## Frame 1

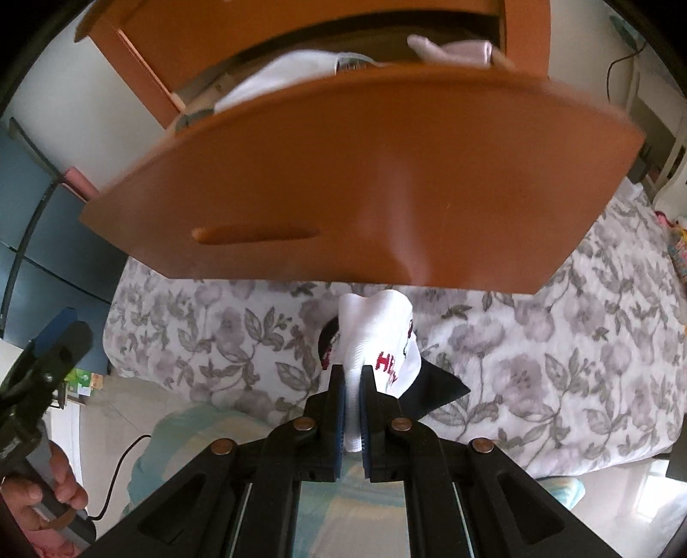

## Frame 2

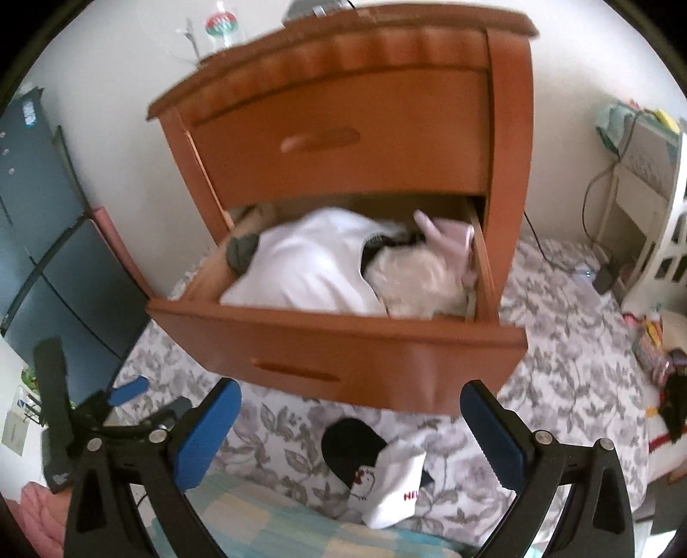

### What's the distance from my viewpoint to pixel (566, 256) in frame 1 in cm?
Looks like 10.9 centimetres.

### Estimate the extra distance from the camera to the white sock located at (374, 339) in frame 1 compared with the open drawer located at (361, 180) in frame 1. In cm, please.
That's about 4.5 centimetres.

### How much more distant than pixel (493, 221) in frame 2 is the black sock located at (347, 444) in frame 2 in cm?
It's 7.4 centimetres farther away.

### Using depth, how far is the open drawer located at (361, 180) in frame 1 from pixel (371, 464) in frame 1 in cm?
My estimate is 10.4 centimetres.

